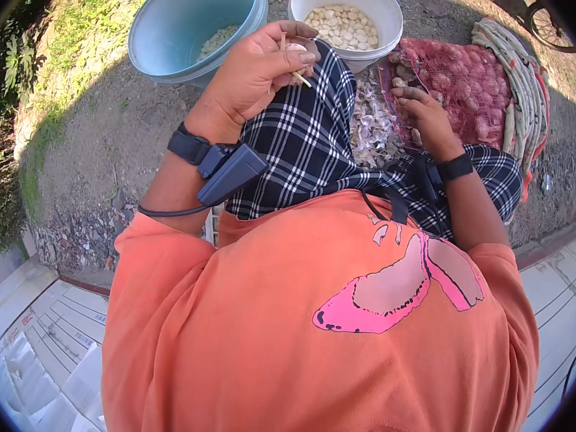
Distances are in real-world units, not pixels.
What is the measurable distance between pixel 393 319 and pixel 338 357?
62 mm

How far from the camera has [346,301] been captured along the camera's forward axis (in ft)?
0.440

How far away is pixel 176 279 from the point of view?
0.166 metres

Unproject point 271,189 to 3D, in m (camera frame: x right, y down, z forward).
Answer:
(-0.021, -0.032, 0.272)

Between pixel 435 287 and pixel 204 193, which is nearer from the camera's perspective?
pixel 435 287

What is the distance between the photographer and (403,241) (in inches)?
7.36

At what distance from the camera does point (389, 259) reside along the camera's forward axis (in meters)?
0.180

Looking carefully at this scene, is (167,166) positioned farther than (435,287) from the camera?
Yes

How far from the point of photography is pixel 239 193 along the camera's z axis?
301 millimetres

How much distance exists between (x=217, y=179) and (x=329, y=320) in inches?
5.89

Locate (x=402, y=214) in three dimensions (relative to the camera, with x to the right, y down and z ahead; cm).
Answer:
(14.8, -0.1, 25.9)

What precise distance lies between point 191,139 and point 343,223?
15.8 cm

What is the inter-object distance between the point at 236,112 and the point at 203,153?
0.165ft

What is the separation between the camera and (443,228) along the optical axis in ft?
0.974

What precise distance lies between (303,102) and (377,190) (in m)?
0.171

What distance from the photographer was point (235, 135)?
0.216 meters

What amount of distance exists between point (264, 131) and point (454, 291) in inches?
10.53

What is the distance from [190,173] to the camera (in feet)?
0.661

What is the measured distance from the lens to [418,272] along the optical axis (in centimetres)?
17.3

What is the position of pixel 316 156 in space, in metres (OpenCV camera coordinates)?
(0.037, -0.076, 0.273)
